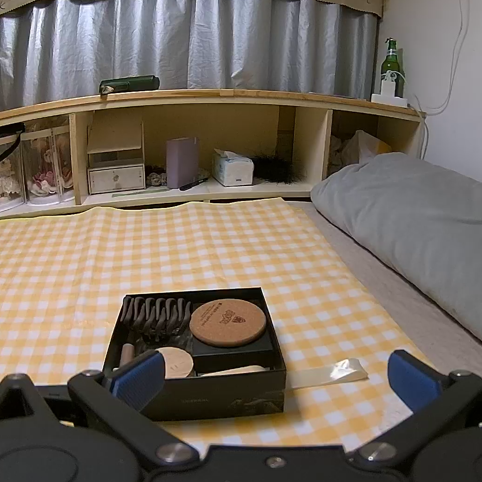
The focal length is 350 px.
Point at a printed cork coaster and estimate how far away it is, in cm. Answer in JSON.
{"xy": [228, 321], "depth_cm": 42.5}
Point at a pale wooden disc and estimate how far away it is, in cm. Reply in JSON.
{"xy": [179, 361], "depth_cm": 38.8}
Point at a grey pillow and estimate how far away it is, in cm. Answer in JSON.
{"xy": [481, 261], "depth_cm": 52.5}
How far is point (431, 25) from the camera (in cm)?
84.5
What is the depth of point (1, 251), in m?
0.595
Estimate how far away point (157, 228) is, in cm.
75.6
